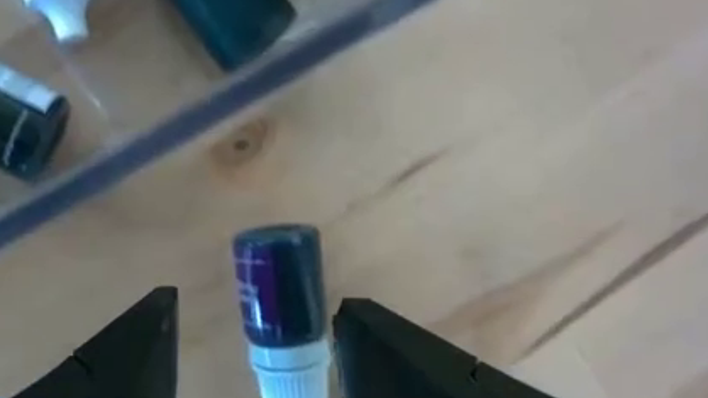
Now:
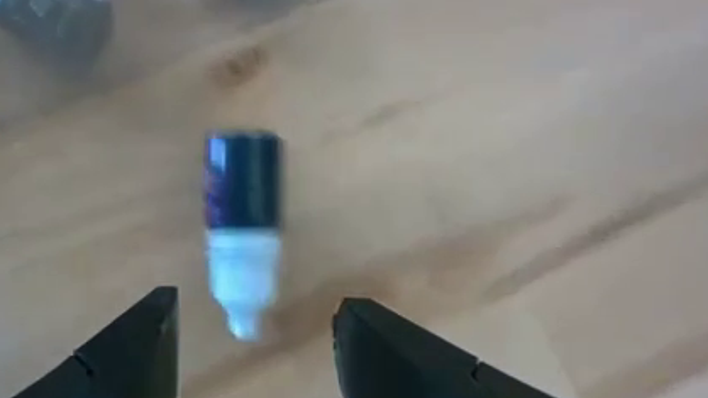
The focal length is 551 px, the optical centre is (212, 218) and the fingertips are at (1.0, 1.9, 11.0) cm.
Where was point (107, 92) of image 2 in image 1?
[84, 198]
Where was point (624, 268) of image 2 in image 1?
[667, 291]
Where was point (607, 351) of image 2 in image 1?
[653, 377]
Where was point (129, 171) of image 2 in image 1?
[130, 280]
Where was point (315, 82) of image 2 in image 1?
[330, 147]
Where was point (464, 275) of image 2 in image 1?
[509, 327]
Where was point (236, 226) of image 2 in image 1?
[285, 343]
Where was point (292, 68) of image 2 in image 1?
[302, 136]
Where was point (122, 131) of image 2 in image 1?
[115, 236]
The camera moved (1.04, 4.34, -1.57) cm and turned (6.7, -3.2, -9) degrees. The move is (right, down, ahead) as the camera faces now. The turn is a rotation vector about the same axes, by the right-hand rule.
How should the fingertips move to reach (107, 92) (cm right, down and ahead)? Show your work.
Match in image 1: (84, 198)
Lens distortion: small
With the camera's turn undone = (84, 198) rotated by (-6.7, 3.2, 9) degrees = (116, 245)
Parallax in y = 245 - 92 = 153 px
Pixels from centre = 245 - 218 = 27 px
Depth = (focal length × move down - pixels from centre × move ahead) / parallax = (551 × 4.34 - 27 × (-1.57)) / 153 = (2391.34 - (-42.39)) / 153 = 2433.73 / 153 = 15.9 cm
Right of the camera = (x - centre x) × depth / focal length = (107 - 212) × 15.9 / 551 = -3.0 cm
Down from the camera = (y - centre y) × depth / focal length = (92 - 218) × 15.9 / 551 = -3.6 cm
From the fingertips = (right, down, depth) - fingertips = (-3.0, -3.6, 15.9) - (1.0, 1.9, 11.0) = (-4.0, -5.5, 4.9) cm
Between the fingers? no
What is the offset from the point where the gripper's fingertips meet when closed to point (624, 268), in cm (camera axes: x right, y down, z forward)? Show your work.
Match in image 1: (667, 291)
Lens distortion: small
With the camera's turn undone = (667, 291) rotated by (-6.7, 3.2, 9) degrees = (713, 443)
Parallax in y = 443 - 268 = 175 px
Pixels from centre = 443 - 218 = 225 px
Depth = (focal length × move down - pixels from centre × move ahead) / parallax = (551 × 4.34 - 225 × (-1.57)) / 175 = (2391.34 - (-353.25)) / 175 = 2744.59 / 175 = 15.7 cm
Right of the camera ≈ 11.9 cm
Down from the camera ≈ 1.4 cm
From the fingertips = (right, down, depth) - fingertips = (11.9, 1.4, 15.7) - (1.0, 1.9, 11.0) = (10.9, -0.5, 4.7) cm
Between the fingers? no
